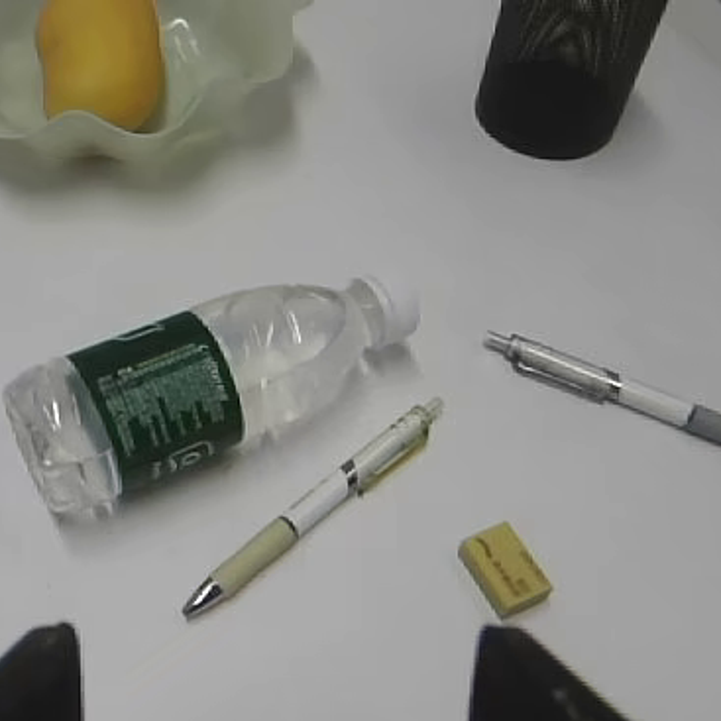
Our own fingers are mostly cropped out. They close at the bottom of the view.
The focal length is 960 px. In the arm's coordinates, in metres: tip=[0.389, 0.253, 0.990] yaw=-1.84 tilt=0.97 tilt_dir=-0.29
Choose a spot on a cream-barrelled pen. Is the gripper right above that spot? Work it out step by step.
Cream-barrelled pen: pixel (315, 507)
Going straight down, the gripper lands: below the picture
Gap right in the picture ≈ 0.030 m
Gap up in the picture ≈ 0.159 m
Picture right, in the arm's axes = (cos(yaw), sin(yaw)) = (cos(-1.84), sin(-1.84)) = (-0.266, -0.964)
Picture up, in the arm's axes = (-sin(yaw), cos(yaw)) = (0.964, -0.266)
Move = gap right * picture right + gap up * picture up = 0.030 * (-0.266, -0.964) + 0.159 * (0.964, -0.266) = (0.145, -0.071) m
Target = tip + move = (0.389, 0.253) + (0.145, -0.071) = (0.534, 0.182) m
Length of the move = sqrt(0.145^2 + (-0.071)^2) = 0.161 m
Lined up (within 0.02 m)? 0.161 >= 0.02, so no
